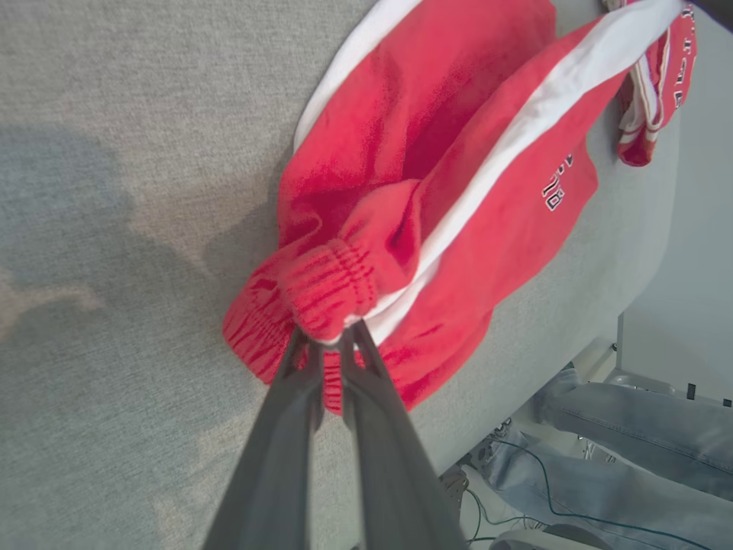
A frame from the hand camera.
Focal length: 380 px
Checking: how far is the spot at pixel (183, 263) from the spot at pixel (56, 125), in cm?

6.7 centimeters

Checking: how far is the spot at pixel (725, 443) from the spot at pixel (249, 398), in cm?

95.0 centimeters

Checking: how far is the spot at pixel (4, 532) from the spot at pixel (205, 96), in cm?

18.7 centimeters

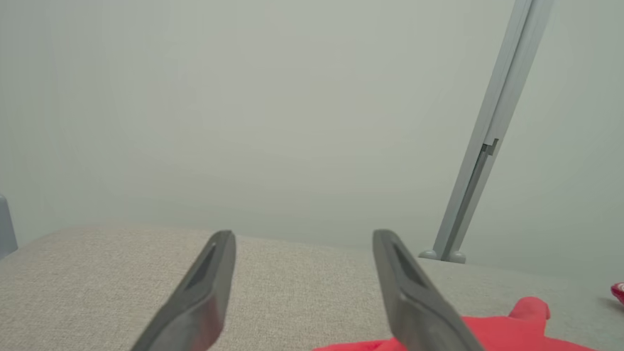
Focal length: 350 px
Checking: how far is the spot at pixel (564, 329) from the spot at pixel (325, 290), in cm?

24.8 centimeters

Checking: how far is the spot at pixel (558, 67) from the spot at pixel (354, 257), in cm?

54.5 centimeters

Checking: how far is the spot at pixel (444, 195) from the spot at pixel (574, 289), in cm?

31.2 centimeters

